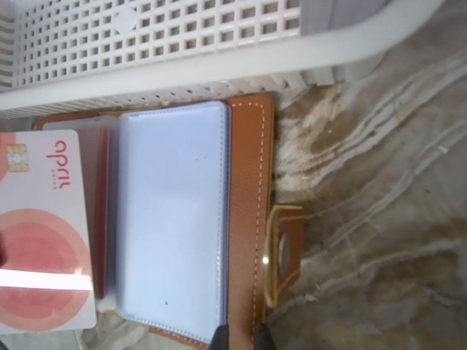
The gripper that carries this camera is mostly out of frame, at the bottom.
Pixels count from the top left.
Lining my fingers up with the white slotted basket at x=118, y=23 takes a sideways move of 0.065 m to the left.
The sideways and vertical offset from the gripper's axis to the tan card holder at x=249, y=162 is 0.004 m to the right and 0.050 m up.
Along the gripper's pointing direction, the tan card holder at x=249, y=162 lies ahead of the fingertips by 0.036 m.
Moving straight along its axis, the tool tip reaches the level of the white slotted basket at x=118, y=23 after 0.104 m.
